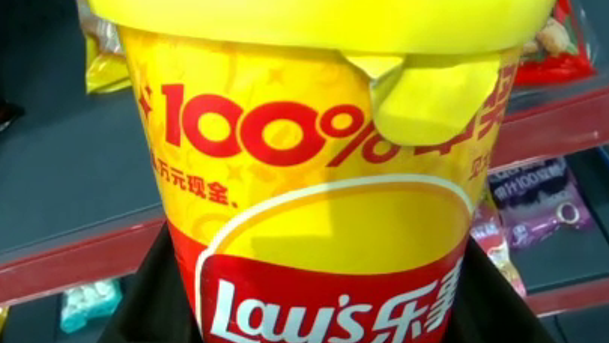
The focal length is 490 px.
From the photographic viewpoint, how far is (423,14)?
0.05m

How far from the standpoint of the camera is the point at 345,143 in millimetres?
55

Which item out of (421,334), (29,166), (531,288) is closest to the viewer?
(421,334)

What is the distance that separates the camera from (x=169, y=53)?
0.178ft

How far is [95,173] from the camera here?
37.7 centimetres

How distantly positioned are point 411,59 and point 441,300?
0.04 m

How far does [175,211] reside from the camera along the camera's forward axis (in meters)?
0.07

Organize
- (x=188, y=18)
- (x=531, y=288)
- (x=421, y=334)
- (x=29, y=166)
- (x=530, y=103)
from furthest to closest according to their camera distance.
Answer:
(x=531, y=288) → (x=29, y=166) → (x=530, y=103) → (x=421, y=334) → (x=188, y=18)

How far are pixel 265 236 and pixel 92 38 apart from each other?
42.3cm

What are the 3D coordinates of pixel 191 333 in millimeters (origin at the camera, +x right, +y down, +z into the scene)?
(-18, 26, 74)

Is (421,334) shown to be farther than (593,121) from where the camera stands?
No

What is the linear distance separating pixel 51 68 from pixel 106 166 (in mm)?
164

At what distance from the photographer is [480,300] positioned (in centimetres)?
8.2

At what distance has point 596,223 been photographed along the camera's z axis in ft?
2.11

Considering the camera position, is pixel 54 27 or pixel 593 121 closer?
pixel 593 121

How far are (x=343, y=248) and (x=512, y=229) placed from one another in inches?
25.97

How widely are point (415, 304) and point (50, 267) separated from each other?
0.36 m

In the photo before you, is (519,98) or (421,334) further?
(519,98)

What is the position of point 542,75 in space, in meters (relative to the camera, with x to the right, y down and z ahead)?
(0.142, -0.056, 0.301)

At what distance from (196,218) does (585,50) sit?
12.43 inches

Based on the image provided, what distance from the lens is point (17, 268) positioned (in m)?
0.35

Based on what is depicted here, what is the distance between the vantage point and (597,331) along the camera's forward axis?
0.87 m

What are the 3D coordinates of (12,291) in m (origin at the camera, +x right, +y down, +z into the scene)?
(-0.239, 0.098, 0.368)
